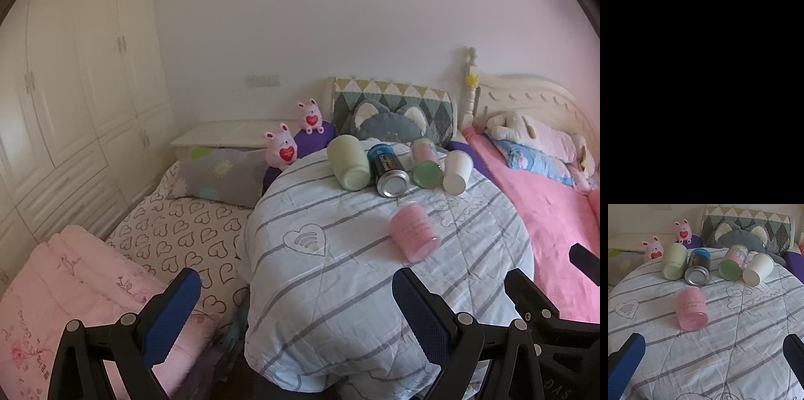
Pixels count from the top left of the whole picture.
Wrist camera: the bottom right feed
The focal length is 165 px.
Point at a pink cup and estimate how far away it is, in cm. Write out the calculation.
Location: (691, 310)
Edges: (687, 286), (694, 331)
Size in pixels = √((694 − 687)² + (331 − 286)²) = 46 px
Real size ≈ 8.9 cm
Distance = focal length × real size / size in pixels = 165 × 8.9 / 46 = 31.9 cm
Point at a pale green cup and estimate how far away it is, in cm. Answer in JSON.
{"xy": [675, 262], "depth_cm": 43.2}
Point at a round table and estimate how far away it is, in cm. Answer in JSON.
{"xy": [743, 346], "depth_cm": 28.4}
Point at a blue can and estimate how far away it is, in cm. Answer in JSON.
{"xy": [698, 267], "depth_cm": 41.2}
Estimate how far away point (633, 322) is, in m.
0.318
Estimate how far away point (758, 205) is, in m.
1.189
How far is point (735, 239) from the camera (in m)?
1.048
